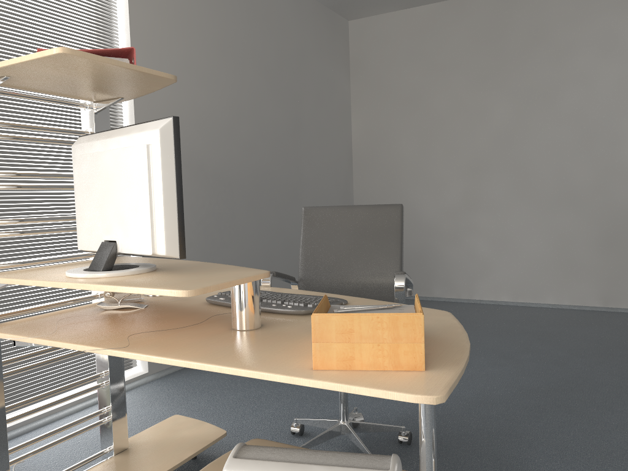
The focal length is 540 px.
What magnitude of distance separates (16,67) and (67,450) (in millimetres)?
1735

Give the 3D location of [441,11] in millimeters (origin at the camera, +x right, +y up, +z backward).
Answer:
(1266, 2220, -5385)

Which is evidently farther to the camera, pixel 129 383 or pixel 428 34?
pixel 428 34

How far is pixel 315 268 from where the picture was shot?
8.30 feet

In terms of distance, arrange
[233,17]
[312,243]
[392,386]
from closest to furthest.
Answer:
[392,386] → [312,243] → [233,17]

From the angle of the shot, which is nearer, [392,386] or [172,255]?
[392,386]

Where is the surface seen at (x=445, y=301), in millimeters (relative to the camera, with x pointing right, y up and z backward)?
(1341, -672, -5543)

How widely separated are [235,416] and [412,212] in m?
3.46

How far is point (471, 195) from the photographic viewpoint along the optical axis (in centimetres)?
538

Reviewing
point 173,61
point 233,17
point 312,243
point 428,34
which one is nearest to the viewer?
point 312,243

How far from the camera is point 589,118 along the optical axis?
4.83 meters

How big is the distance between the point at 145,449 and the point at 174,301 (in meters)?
0.63

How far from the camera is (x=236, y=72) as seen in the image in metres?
4.13

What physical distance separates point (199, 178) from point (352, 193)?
2517 millimetres

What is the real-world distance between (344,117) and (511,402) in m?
3.71

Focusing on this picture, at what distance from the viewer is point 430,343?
1278 millimetres

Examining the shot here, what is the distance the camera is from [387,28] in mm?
5668

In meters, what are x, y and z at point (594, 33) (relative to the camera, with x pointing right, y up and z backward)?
(2.46, 1.77, -4.76)

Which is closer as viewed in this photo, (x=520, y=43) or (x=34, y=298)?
(x=34, y=298)

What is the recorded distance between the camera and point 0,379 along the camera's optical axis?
5.50 feet

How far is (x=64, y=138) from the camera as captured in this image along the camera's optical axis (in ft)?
9.60

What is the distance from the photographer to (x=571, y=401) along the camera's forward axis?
2.80 m

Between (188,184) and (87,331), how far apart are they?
88.2 inches
